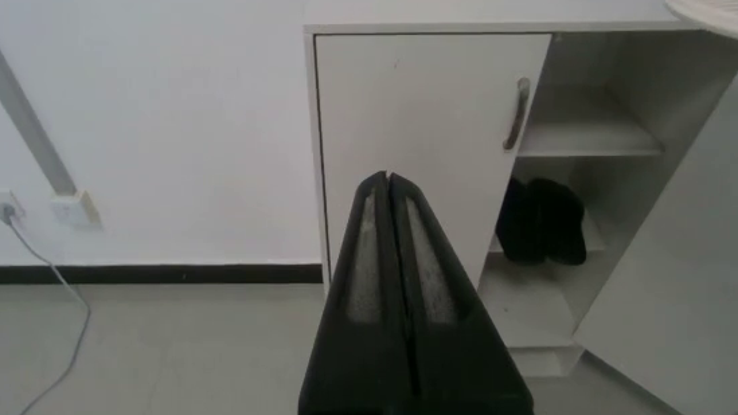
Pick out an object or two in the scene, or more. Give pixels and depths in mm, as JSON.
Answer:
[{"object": "black slippers", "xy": [542, 219], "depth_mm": 759}]

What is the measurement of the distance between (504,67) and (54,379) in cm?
101.6

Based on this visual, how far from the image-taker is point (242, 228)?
942 millimetres

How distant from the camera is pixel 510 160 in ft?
1.74

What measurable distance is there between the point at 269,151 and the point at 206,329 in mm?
442

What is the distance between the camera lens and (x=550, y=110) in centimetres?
68.0

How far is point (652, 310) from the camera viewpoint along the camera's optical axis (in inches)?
27.06

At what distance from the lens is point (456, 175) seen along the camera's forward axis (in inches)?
21.15

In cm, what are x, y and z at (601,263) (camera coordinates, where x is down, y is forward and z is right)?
(9.3, 75.0, 38.3)

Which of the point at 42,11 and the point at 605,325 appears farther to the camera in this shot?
the point at 605,325

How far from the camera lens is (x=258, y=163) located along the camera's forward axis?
0.83 metres

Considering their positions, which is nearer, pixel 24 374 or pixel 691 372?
pixel 691 372

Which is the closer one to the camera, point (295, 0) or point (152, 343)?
point (295, 0)

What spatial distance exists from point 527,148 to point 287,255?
23.59 inches

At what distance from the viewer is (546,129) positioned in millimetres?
629

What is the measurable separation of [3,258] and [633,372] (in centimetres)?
131.3

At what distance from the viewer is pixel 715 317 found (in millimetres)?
630

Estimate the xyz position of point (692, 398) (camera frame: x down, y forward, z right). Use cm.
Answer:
(30.0, 71.9, 50.8)
